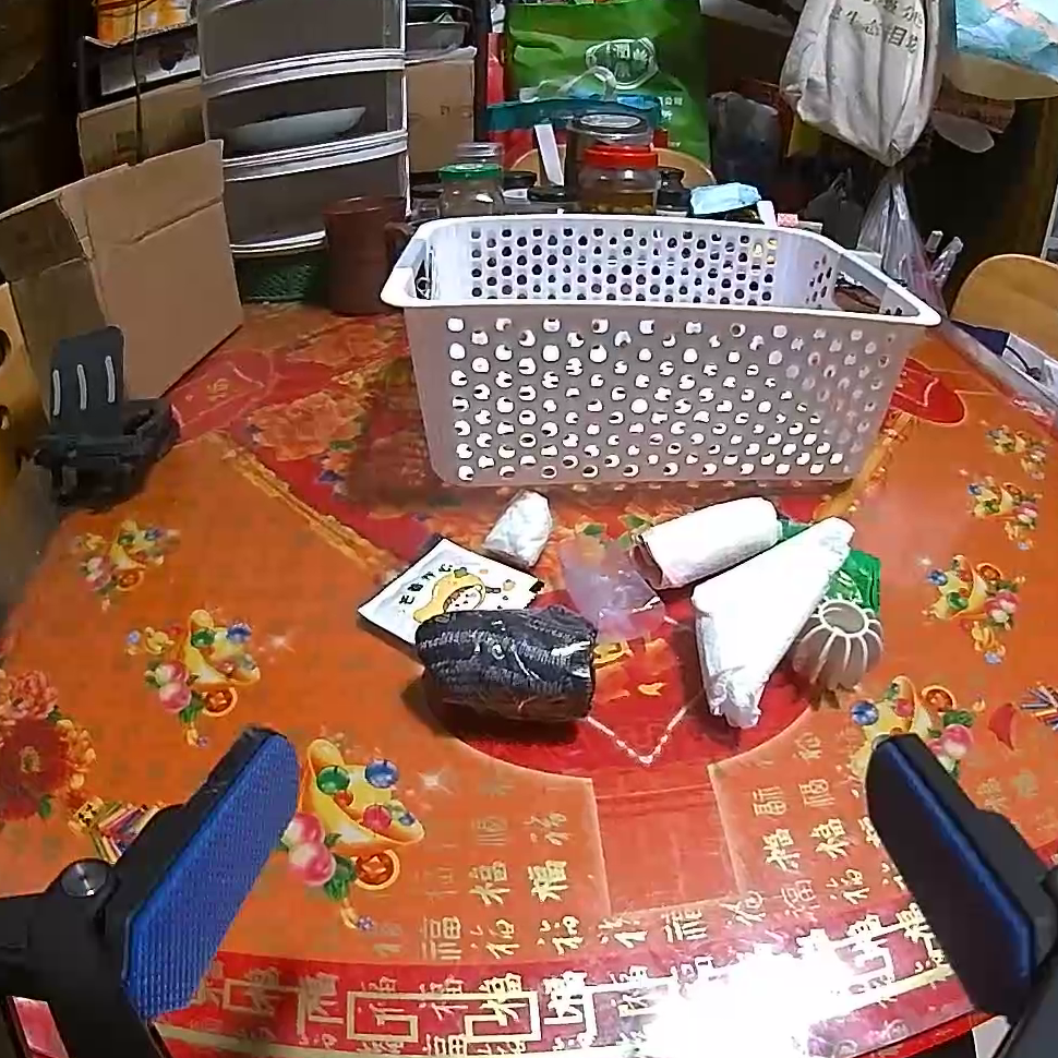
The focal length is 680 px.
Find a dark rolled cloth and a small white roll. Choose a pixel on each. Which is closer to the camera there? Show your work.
Dark rolled cloth: at (509, 661), depth ≈ 28.5 cm
Small white roll: at (520, 527), depth ≈ 37.8 cm
Depths: 28.5 < 37.8
Answer: dark rolled cloth
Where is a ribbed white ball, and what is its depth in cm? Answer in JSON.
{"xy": [839, 630], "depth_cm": 30.2}
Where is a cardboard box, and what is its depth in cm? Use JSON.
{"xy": [122, 257], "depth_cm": 45.1}
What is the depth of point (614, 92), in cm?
120.5
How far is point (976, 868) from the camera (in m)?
0.072
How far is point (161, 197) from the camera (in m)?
0.483
